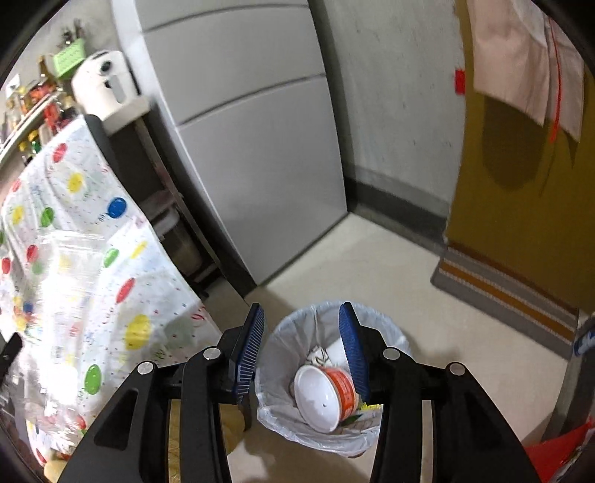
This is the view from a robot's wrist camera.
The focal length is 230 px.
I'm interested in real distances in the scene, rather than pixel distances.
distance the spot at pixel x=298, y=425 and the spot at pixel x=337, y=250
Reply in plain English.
Approximately 0.660 meters.

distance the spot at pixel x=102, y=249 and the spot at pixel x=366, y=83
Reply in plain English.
Approximately 0.899 meters.

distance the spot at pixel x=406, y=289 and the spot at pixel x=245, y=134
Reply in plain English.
Approximately 0.674 meters.

